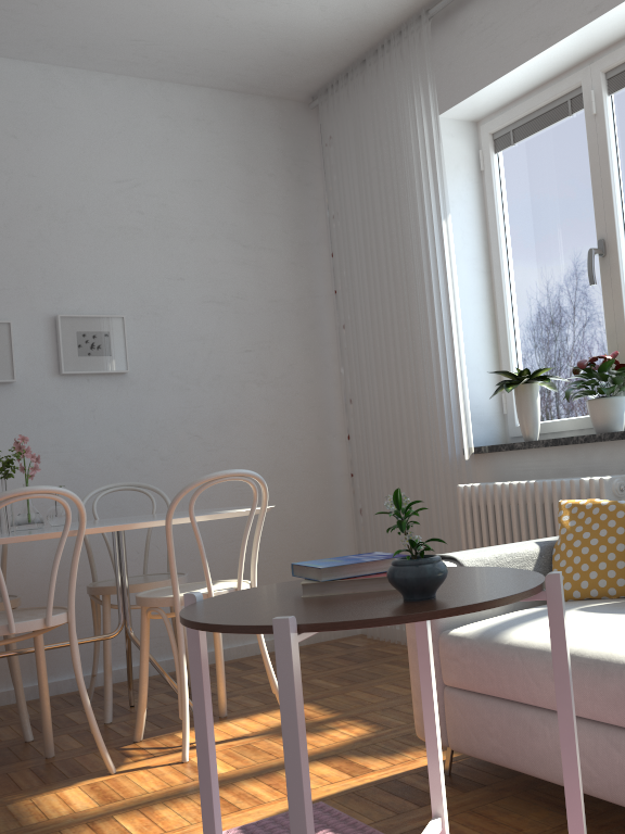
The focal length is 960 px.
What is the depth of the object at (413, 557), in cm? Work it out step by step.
Edge pixels: (399, 488), (419, 601)
True span ≈ 17.9 cm
Span in the image = √((419 − 399)² + (601 − 488)²) = 115 px
Depth = focal length × true span / span in the image = 960 × 17.9 / 115 = 149.4 cm
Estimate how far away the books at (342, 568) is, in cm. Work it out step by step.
Edge pixels: (292, 573), (391, 561)
True span ≈ 17.9 cm
Span in the image = √((391 − 292)² + (573 − 561)²) = 100 px
Depth = focal length × true span / span in the image = 960 × 17.9 / 100 = 171.8 cm
